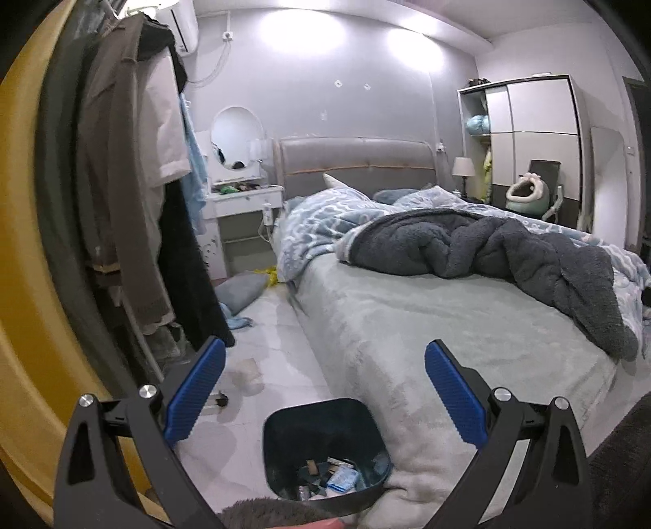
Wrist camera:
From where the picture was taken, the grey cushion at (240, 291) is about 1517mm away.
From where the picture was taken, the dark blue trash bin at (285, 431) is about 472mm away.
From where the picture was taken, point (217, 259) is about 1683mm away.
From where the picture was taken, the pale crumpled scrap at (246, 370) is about 959mm away.
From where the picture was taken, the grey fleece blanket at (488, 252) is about 571mm away.
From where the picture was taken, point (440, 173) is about 2302mm away.
